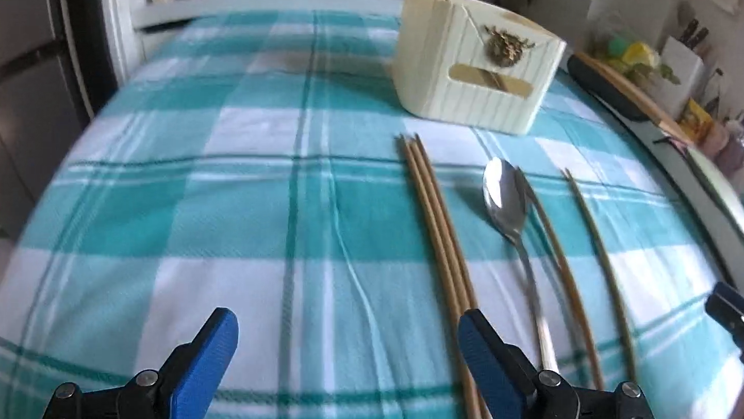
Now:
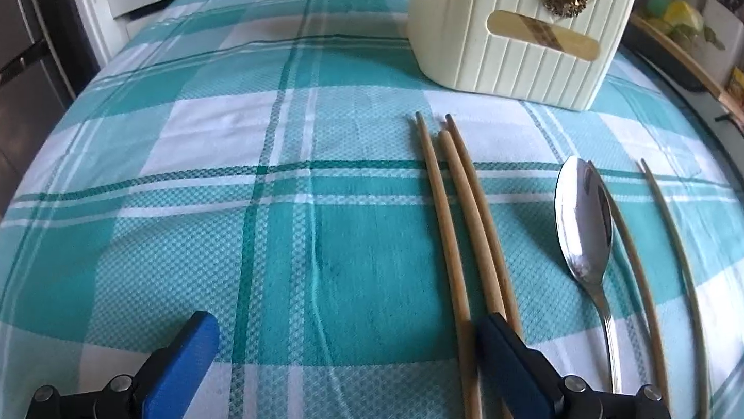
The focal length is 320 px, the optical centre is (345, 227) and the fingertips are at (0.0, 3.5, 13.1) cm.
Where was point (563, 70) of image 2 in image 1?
[503, 105]
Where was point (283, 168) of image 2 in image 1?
[311, 157]
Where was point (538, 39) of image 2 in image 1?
[487, 83]
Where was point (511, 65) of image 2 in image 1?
[464, 102]
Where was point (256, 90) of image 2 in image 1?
[285, 107]
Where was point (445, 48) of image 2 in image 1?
[418, 89]
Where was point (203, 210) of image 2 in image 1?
[258, 177]
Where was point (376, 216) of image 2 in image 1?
[371, 187]
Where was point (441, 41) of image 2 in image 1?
[415, 84]
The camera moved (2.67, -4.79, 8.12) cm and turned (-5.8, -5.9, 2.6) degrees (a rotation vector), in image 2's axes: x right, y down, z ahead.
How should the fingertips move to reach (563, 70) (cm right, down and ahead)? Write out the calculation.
Same point in image 1: (503, 105)
Lens distortion: too large to triangulate
Depth ≈ 17.2 cm
Right of the camera ≈ 15.9 cm
Down from the camera ≈ -11.5 cm
Offset = (right, down, depth) - fingertips = (15.9, -11.5, 17.2) - (0.0, 3.5, 13.1) = (15.9, -15.0, 4.1) cm
Between the fingers? no
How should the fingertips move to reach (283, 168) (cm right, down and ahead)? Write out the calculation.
Same point in image 1: (311, 157)
Lens distortion: small
Without the rotation = (311, 157) rotated by (5.8, 5.9, -2.6) degrees = (340, 124)
Parallax in x = 340 - 283 = 57 px
Pixels from centre = 340 - 345 = -5 px
Depth = (focal length × move right - pixels from centre × move ahead) / parallax = (320 × 2.67 - (-5) × 8.12) / 57 = (854.4 - (-40.6)) / 57 = 895 / 57 = 15.7 cm
Right of the camera = (x - centre x) × depth / focal length = (283 - 345) × 15.7 / 320 = -3.0 cm
Down from the camera = (y - centre y) × depth / focal length = (168 - 227) × 15.7 / 320 = -2.9 cm
Offset = (right, down, depth) - fingertips = (-3.0, -2.9, 15.7) - (0.0, 3.5, 13.1) = (-3.0, -6.4, 2.6) cm
Between the fingers? no
